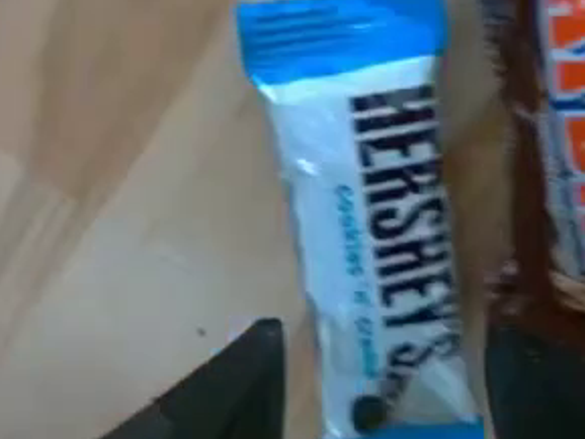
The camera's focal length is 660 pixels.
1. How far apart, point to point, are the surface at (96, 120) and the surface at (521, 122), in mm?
74 mm
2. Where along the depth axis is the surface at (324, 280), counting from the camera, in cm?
11.4 cm
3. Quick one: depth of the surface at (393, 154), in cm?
10.4 cm
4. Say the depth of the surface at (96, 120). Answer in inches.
4.8 in
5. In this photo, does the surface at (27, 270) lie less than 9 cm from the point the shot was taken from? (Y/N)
N
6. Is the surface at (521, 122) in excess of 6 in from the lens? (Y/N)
N
